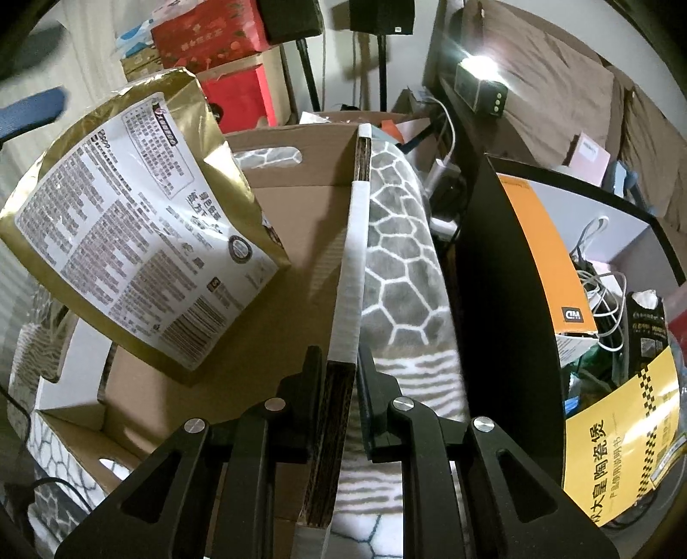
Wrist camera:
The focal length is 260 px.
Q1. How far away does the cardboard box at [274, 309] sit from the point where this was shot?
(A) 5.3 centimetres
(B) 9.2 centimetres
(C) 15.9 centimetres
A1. (C)

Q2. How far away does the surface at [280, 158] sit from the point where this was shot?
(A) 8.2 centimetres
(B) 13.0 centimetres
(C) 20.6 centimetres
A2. (C)

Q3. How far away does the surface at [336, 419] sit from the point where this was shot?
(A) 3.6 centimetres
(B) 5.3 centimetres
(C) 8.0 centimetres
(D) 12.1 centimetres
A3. (C)

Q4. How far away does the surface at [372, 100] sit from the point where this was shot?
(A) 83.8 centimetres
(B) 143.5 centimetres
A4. (A)

